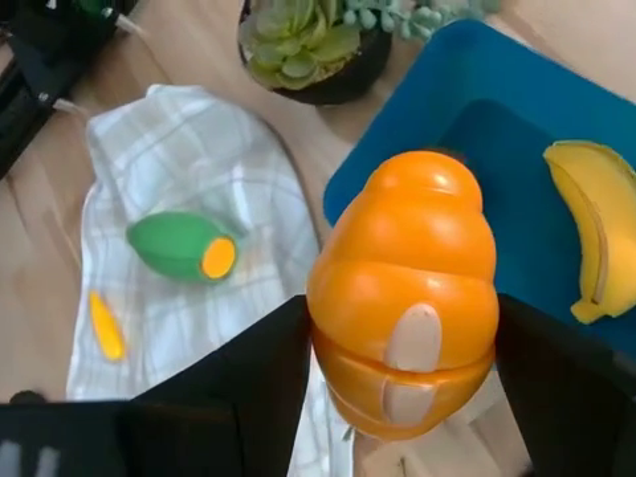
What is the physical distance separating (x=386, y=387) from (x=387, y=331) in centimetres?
1.3

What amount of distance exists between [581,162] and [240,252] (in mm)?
218

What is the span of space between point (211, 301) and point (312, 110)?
15.7cm

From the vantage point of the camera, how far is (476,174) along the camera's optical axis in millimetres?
259

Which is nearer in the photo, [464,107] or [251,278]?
[464,107]

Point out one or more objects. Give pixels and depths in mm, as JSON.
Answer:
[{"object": "yellow banana", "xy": [608, 239], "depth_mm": 191}]

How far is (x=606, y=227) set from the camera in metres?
0.192

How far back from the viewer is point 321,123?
1.047 ft

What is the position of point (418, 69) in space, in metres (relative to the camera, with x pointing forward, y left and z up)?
(0.219, -0.052, 0.088)

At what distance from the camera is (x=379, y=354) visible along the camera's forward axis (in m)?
0.084

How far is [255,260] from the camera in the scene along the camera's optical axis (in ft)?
0.975

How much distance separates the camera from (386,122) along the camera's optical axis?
0.750 ft

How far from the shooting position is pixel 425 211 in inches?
3.37

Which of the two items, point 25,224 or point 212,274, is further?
point 25,224

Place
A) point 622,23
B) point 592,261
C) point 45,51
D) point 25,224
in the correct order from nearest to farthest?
point 592,261
point 622,23
point 45,51
point 25,224

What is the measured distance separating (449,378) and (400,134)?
182 mm

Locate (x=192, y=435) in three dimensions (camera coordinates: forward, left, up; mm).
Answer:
(49, 14, -22)

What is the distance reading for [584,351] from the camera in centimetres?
6.8
